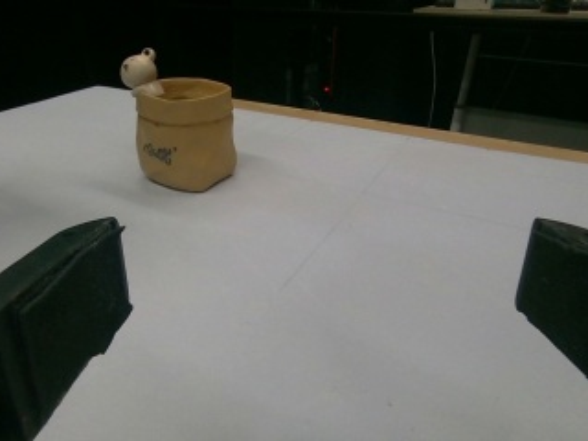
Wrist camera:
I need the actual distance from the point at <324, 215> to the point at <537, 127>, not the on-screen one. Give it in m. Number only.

1.587

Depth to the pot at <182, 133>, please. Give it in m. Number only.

0.303

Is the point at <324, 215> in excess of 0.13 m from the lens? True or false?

True

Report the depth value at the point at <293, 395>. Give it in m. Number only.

0.174

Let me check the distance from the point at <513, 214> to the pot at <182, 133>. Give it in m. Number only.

0.261

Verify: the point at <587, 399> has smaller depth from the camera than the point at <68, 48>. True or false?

True

